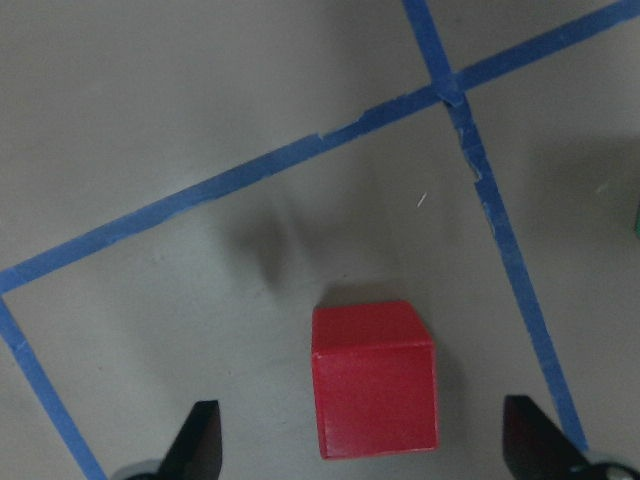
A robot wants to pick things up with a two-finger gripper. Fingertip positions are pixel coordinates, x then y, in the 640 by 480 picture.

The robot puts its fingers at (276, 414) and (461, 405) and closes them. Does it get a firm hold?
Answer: Yes

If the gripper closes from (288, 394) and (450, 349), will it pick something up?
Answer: Yes

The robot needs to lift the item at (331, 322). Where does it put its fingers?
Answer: [[289, 374], [444, 360]]

